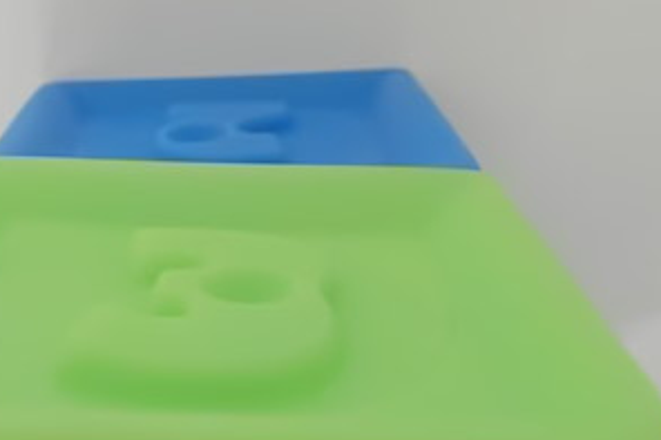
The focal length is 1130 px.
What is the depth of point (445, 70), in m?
0.16
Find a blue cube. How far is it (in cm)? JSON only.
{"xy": [313, 117], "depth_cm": 14.3}
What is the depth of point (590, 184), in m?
0.17
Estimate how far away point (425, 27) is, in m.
0.16
